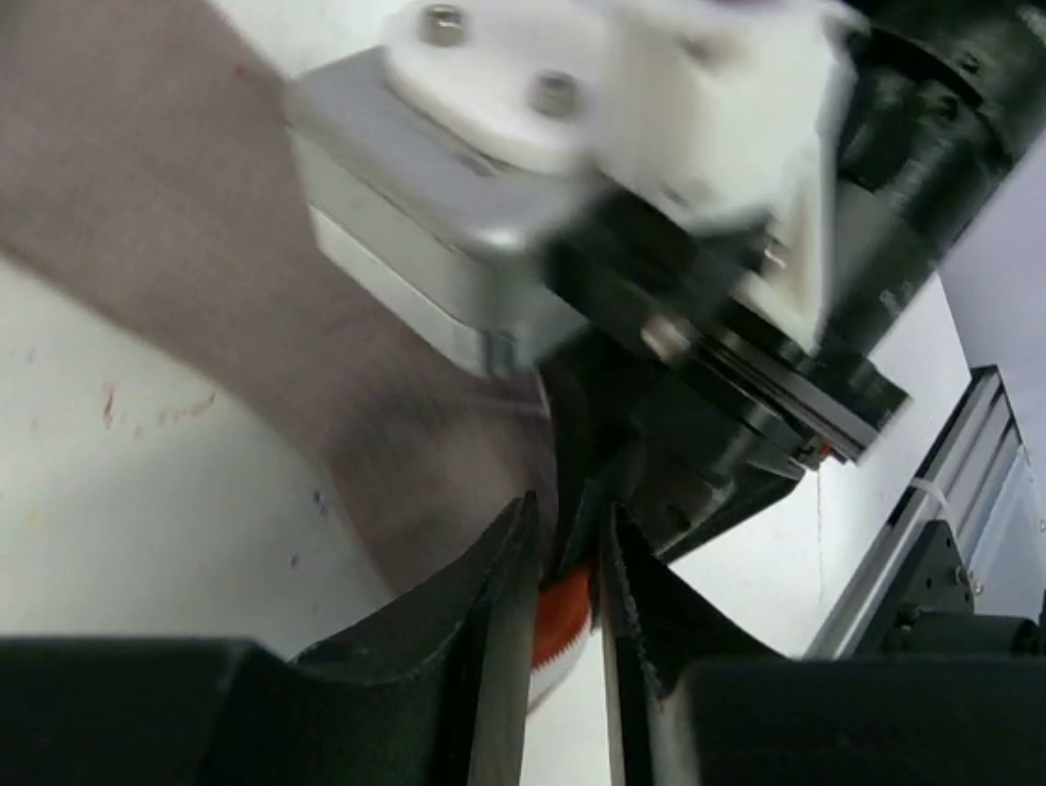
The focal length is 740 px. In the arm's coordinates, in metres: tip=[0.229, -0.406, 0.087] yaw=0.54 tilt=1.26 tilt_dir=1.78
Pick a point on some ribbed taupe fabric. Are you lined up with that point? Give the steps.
Ribbed taupe fabric: at (152, 199)
Spot straight below the gripper: (384, 535)
Gap right in the picture ≈ -0.068 m
Gap up in the picture ≈ 0.073 m
Picture right, in the arm's axes = (cos(yaw), sin(yaw)) = (cos(0.54), sin(0.54)) = (0.858, 0.514)
Picture up, in the arm's axes = (-sin(yaw), cos(yaw)) = (-0.514, 0.858)
Move = gap right × picture right + gap up × picture up = -0.068 × (0.858, 0.514) + 0.073 × (-0.514, 0.858) = (-0.096, 0.028) m
Target = tip + move = (0.229, -0.406) + (-0.096, 0.028) = (0.133, -0.378) m
Length of the move = √((-0.096)² + 0.028²) = 0.100 m
Lined up (within 0.02 m)? 0.100 ≥ 0.02, so no
